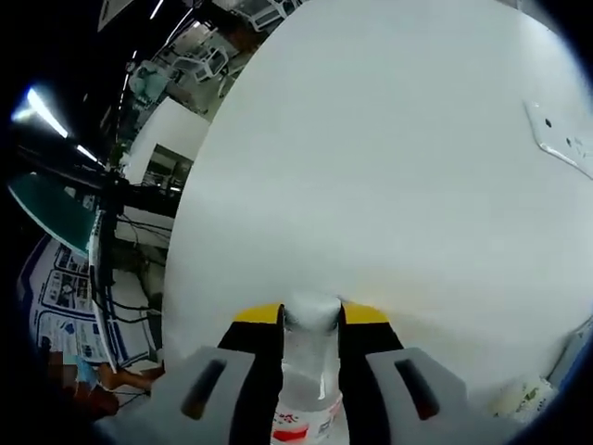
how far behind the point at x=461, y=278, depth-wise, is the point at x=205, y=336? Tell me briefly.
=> 9.9 cm more distance.
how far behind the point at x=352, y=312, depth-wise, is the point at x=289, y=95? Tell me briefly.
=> 11.5 cm more distance.
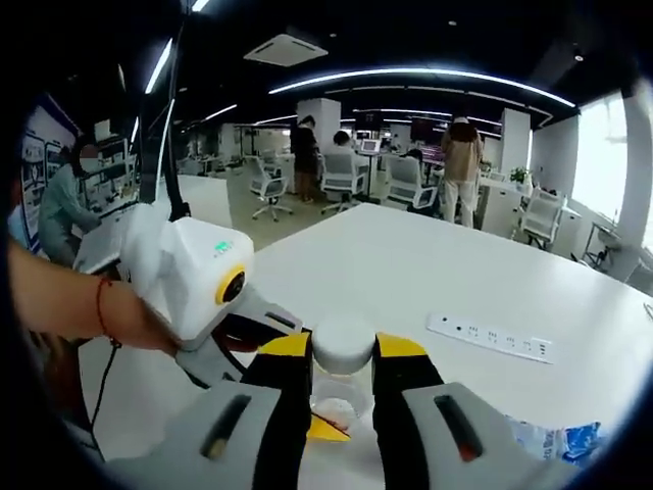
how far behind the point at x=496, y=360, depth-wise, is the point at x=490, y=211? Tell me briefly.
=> 212.5 cm more distance.
